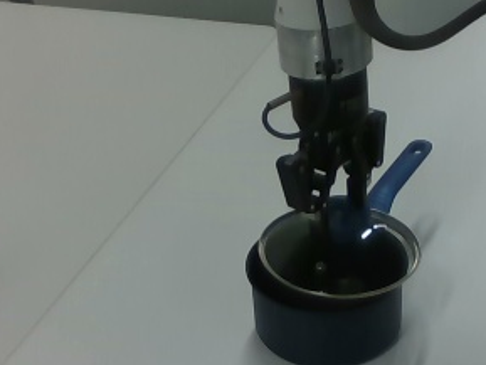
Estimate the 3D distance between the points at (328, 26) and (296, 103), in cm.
8.9
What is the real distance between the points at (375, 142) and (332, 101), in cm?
11.2
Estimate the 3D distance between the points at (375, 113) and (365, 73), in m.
0.086
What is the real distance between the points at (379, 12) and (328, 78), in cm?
14.7
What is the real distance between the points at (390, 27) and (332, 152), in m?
0.200
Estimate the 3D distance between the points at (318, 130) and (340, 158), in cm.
4.6
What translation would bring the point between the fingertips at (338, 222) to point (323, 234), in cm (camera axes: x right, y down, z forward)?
-1.7, 1.3, -2.8
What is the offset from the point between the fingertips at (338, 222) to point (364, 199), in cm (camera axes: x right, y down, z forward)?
2.6, -2.4, 0.0
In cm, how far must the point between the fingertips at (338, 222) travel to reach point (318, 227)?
4.2
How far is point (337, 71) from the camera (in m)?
0.915
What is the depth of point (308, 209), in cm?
98.7
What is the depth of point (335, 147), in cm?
97.6
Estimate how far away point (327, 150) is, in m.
0.980
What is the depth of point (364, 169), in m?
1.032
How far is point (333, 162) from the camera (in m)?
0.984
